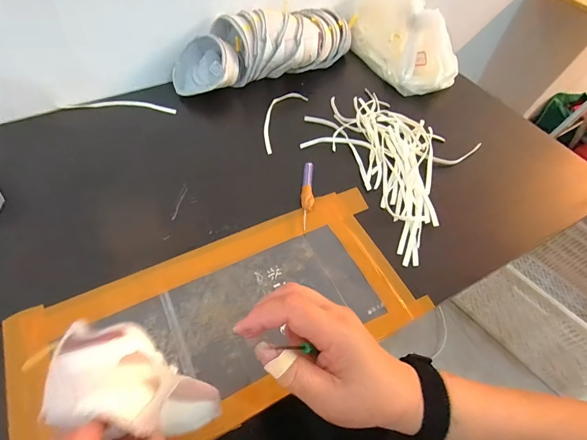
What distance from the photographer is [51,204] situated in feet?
1.694

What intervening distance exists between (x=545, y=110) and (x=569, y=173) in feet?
4.700

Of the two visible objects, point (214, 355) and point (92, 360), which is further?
point (214, 355)

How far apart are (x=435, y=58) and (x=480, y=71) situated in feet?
2.346

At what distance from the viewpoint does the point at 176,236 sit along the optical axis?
56.9 cm

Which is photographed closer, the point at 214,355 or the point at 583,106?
the point at 214,355

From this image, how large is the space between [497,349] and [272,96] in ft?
3.685

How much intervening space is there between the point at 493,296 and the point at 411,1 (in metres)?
0.973

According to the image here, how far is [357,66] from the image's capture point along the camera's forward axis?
0.736 metres

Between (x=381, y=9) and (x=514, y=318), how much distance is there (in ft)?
3.408

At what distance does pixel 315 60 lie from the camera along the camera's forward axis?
2.168 ft

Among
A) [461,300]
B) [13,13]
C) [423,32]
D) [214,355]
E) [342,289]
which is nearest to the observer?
[214,355]

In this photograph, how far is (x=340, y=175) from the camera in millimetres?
533

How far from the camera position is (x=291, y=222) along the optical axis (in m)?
0.463

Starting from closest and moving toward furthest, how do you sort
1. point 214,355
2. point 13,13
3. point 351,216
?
point 214,355 → point 351,216 → point 13,13

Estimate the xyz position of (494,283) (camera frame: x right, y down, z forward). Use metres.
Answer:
(0.689, 0.217, 1.148)

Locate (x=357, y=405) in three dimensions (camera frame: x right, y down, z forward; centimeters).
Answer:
(4.4, 12.8, 23.1)

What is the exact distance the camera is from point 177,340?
37.1 centimetres

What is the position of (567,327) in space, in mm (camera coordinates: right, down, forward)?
(777, 306, 953)

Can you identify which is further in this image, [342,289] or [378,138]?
[378,138]

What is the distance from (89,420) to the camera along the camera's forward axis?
0.202 meters

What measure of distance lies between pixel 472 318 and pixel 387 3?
1.050 metres

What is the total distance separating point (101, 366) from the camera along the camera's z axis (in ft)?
0.732
